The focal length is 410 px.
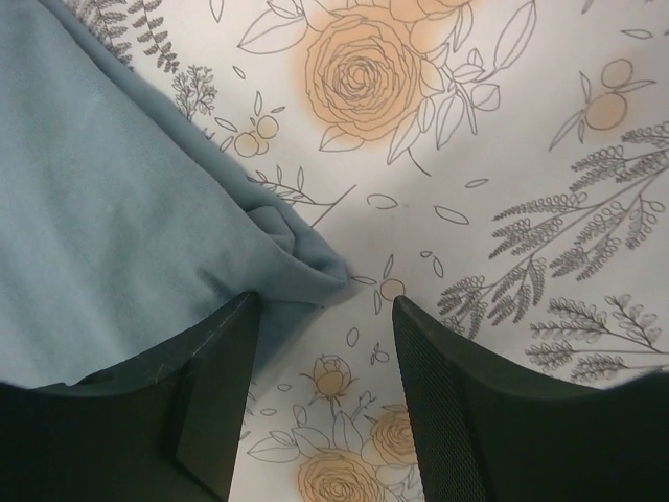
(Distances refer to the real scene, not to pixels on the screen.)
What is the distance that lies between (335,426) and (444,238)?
0.093 meters

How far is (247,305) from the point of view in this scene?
0.134 meters

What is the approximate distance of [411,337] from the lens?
0.114 metres

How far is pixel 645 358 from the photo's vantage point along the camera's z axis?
0.141 meters

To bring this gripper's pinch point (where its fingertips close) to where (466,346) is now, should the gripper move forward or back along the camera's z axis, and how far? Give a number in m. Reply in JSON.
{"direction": "back", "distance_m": 0.055}

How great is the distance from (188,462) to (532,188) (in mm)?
127

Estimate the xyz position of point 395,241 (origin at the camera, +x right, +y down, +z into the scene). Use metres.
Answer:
(0.025, -0.005, 0.150)

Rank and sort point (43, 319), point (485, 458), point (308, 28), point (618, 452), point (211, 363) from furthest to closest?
point (43, 319) > point (308, 28) > point (211, 363) > point (485, 458) > point (618, 452)

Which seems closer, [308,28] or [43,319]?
[308,28]

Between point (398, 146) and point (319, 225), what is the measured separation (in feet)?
0.132

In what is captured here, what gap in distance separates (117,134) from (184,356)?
9.3cm

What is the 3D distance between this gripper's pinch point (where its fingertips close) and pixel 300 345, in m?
0.029

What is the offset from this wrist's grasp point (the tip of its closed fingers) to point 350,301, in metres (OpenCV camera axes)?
(0.011, 0.000, 0.010)

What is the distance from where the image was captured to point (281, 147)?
0.493ft

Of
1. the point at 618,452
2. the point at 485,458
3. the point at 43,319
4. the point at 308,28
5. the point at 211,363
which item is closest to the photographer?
the point at 618,452

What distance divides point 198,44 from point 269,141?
1.70 inches

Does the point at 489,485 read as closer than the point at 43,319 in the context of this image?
Yes

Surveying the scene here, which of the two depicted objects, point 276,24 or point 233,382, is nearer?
point 233,382

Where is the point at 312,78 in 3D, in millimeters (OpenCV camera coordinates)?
(-5, -61, 142)

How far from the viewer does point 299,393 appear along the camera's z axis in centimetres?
17.5

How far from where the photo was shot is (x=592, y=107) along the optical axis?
0.413 ft

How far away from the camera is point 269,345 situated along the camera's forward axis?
166mm

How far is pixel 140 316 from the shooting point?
0.497 feet

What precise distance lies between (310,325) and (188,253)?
56mm

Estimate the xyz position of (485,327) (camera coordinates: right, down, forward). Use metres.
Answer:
(0.059, 0.027, 0.151)

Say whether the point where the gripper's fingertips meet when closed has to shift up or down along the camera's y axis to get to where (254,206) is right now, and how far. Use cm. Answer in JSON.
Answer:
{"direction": "up", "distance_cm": 3.6}

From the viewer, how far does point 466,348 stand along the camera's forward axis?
9.3 centimetres
